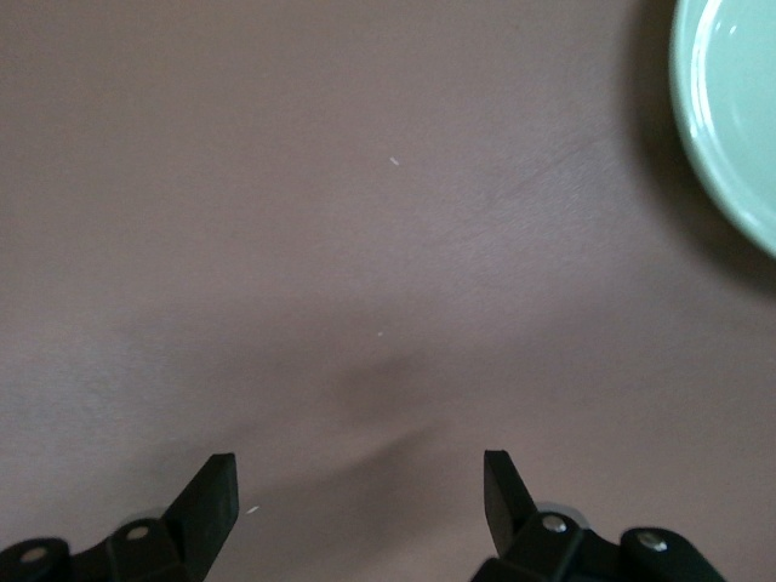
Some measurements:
Prompt: Approach-axis distance from fingertips to the pale green plate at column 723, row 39, please. Measure in metres.
Response: 0.049 m.

Prompt: Where is the pale green plate left-right relative to the gripper fingers, and how far, in metres?
Response: 0.151 m to the right.

